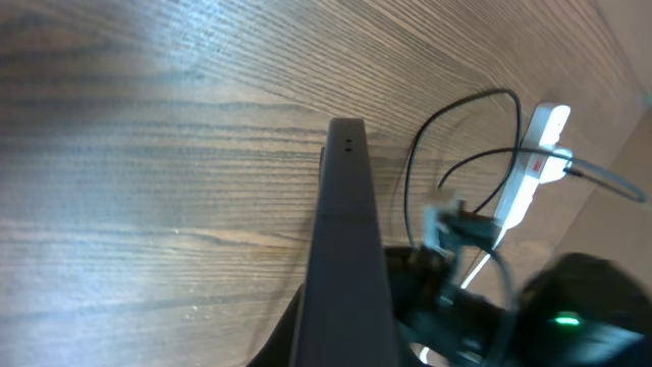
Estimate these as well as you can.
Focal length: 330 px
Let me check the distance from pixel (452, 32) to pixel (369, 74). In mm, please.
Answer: 107 millimeters.
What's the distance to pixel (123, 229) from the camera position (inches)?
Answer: 9.3 inches.
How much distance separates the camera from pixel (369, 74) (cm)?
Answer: 29.4 centimeters.
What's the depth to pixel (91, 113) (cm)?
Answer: 19.6 centimeters.
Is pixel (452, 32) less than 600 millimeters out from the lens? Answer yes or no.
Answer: Yes.
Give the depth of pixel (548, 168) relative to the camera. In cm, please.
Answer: 47.0 centimeters.
